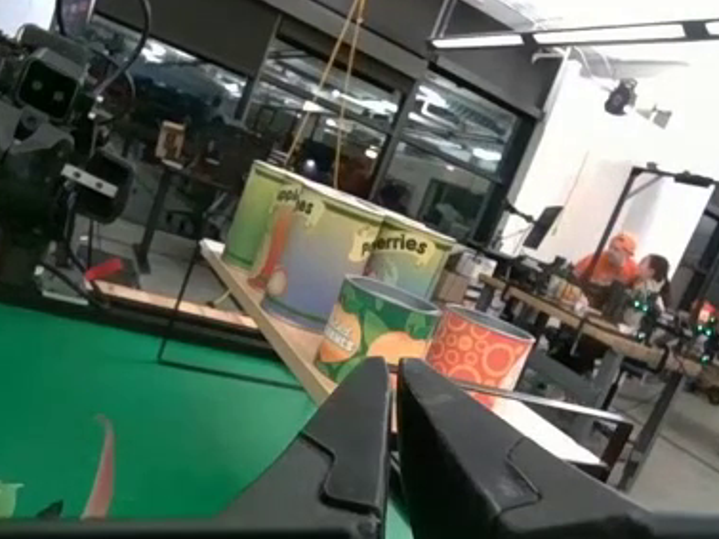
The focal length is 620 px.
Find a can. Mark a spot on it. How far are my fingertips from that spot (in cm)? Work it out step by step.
Where the fingertips would meet: pixel (402, 389), depth ≈ 10.9 cm
Can: pixel (380, 320), depth ≈ 34.4 cm
Ahead = object depth - fingertip depth = 34.4 - 10.9 = 23.5 cm
Right of the fingertips ≈ 1.0 cm
Down from the fingertips ≈ 0.2 cm
Total distance = √(ahead² + right² + down²) = √(23.5² + 1.0² + 0.2²) = 23.5 cm
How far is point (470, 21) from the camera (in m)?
4.849
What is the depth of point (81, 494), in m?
0.406
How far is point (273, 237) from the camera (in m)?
0.510
